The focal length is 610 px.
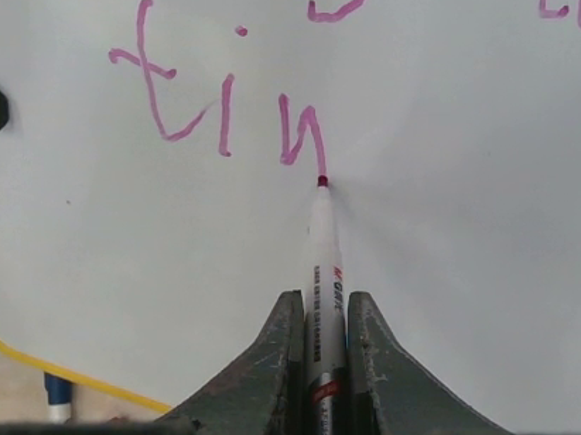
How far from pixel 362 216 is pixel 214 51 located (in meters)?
0.069

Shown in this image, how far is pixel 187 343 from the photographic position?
261 millimetres

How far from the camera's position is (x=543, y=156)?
0.556ft

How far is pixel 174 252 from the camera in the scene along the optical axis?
0.232 meters

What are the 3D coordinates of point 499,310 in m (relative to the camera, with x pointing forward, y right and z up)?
(0.204, 0.072, -0.032)

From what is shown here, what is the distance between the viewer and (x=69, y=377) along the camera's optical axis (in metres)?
0.296

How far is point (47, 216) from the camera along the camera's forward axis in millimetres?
240

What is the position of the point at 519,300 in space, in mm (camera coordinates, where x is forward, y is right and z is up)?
(200, 77, -28)

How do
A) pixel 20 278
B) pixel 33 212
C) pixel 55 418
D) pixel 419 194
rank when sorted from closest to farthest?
pixel 419 194 < pixel 33 212 < pixel 20 278 < pixel 55 418

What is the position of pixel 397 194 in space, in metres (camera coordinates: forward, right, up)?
(0.190, 0.034, 0.007)

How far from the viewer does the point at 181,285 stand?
0.242 meters

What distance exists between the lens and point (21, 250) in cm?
25.4

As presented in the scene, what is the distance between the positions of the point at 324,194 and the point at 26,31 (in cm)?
10.5

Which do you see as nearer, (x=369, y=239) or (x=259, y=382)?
(x=259, y=382)

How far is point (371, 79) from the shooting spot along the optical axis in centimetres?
17.3

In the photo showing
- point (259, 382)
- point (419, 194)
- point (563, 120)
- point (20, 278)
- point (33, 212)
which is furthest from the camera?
point (20, 278)

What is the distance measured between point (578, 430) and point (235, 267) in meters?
0.146

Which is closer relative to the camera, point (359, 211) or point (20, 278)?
point (359, 211)

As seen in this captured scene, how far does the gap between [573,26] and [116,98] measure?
138 millimetres

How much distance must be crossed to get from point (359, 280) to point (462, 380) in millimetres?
60

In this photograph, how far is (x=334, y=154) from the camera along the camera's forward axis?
0.189 m

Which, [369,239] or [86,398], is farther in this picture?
[86,398]

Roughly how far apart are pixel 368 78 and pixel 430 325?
0.094 m
